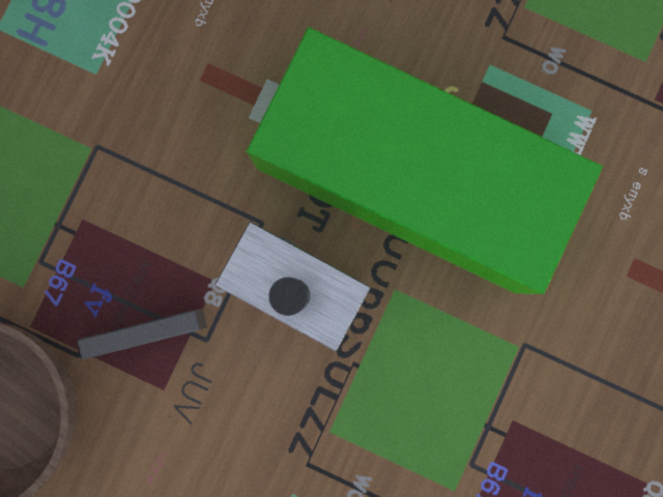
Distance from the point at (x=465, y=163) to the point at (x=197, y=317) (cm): 16
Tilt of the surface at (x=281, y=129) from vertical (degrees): 90
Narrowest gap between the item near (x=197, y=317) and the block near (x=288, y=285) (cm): 2
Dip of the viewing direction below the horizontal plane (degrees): 86
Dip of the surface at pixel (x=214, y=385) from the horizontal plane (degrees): 0
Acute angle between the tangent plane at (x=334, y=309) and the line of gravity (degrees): 90
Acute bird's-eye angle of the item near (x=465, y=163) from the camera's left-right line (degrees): 26
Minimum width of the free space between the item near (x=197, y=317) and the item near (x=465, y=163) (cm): 8
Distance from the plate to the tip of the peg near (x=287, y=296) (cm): 4
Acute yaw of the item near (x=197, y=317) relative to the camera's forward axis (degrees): 78
